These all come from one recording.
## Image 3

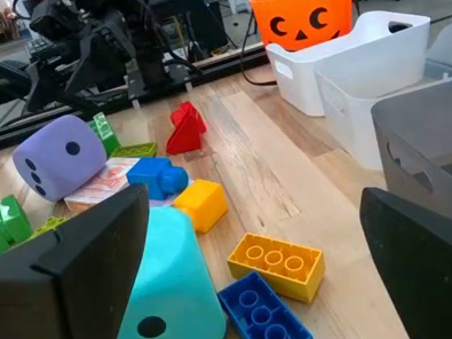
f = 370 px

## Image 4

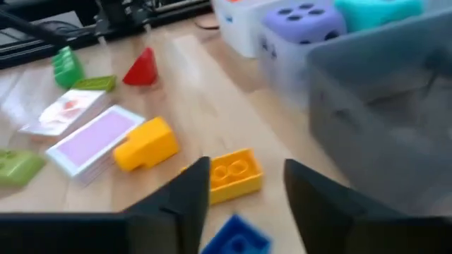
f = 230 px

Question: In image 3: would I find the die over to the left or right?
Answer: Left

